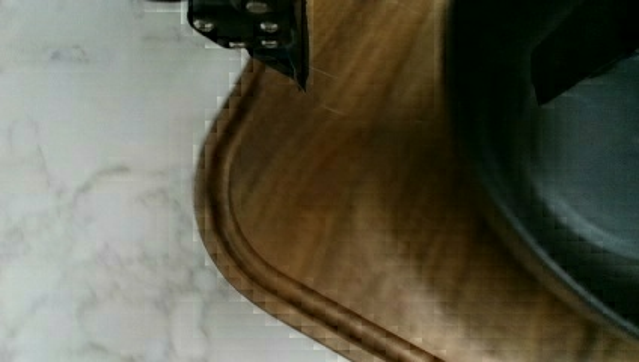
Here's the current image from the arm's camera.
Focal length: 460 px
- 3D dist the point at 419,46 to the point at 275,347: 14 cm
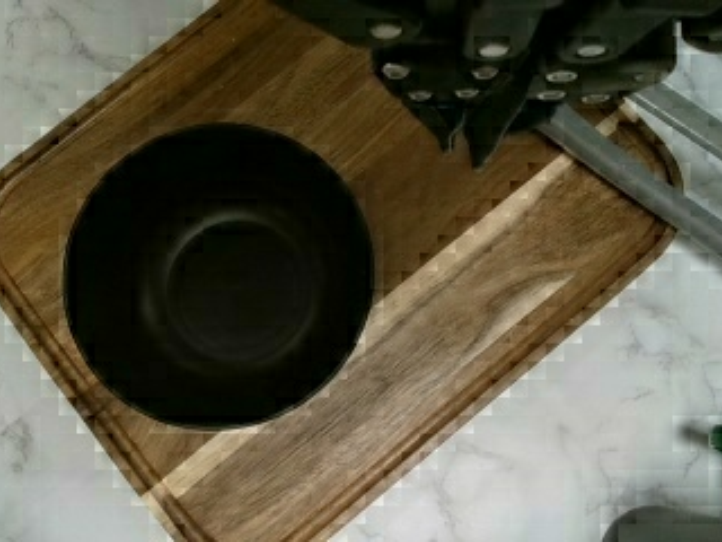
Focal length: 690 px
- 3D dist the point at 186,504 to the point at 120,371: 10 cm
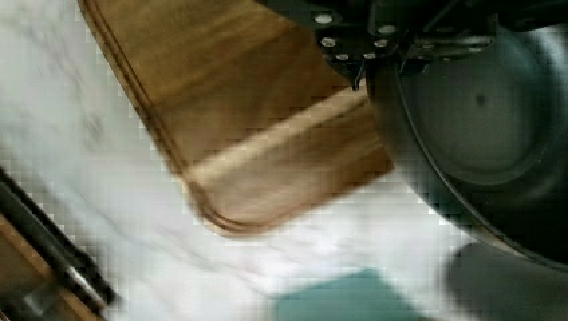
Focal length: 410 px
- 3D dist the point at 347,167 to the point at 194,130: 14 cm
